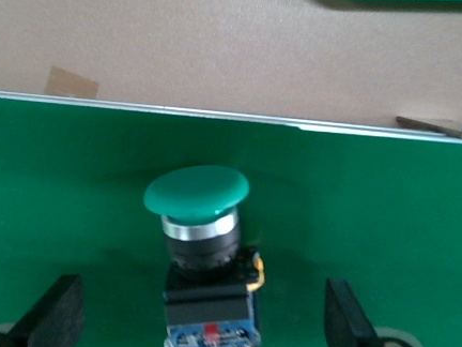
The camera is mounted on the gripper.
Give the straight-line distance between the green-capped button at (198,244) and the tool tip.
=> 24 millimetres
